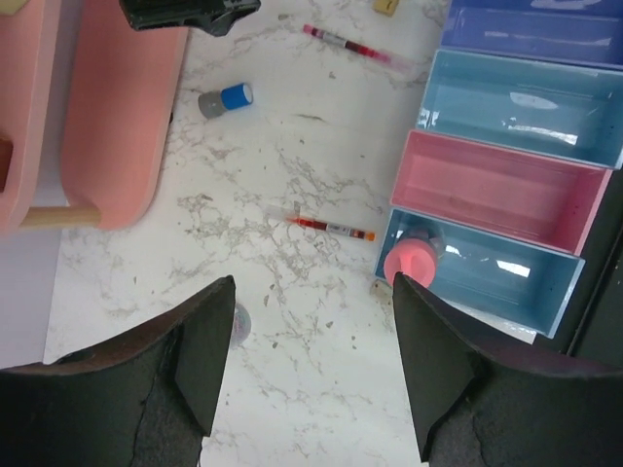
1. What depth does the camera see point [250, 308] at? Tell me briefly.
519 mm from the camera.
2. I want to know how far point [396, 132] is from the camera. Answer in a sentence.
It's about 432 mm away.
3. Estimate the distance between the camera and point [228, 446]. Tell me briefly.
Somewhere near 553 mm.
